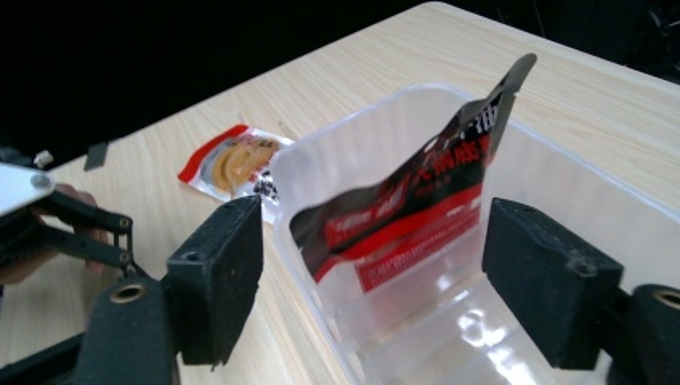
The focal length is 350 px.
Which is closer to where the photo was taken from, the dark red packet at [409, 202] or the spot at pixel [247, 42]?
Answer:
The dark red packet at [409, 202].
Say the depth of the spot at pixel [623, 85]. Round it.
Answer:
33cm.
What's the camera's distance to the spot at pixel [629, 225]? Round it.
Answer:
16cm.
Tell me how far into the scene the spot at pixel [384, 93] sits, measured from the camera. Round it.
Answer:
39cm.
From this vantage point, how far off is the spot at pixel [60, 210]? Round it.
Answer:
21cm.
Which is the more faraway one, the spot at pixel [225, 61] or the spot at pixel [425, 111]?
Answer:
The spot at pixel [225, 61].
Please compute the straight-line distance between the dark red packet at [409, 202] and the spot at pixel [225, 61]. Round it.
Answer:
86cm.
